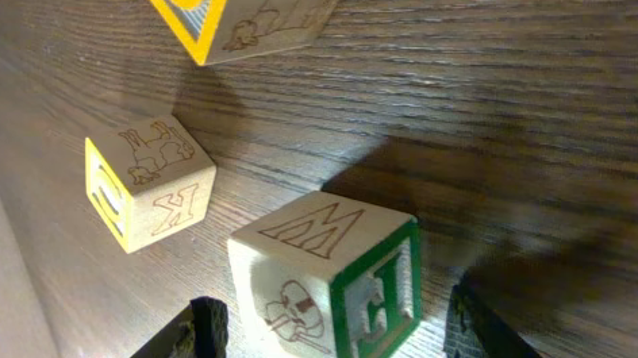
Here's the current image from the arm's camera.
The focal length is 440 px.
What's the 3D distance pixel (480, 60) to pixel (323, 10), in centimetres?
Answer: They're about 3.5 cm apart.
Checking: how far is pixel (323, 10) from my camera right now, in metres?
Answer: 0.093 m or so.
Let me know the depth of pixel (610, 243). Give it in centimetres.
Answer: Depth: 7.2 cm.
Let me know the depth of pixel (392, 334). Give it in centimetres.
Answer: Roughly 9.5 cm.
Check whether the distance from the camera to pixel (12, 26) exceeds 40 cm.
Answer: no
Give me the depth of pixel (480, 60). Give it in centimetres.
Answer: Pixel (480, 60) sits about 7.6 cm away.
